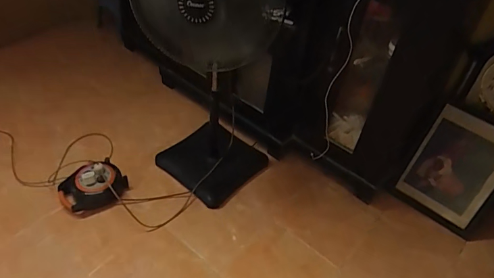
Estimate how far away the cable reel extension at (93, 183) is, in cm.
151.5
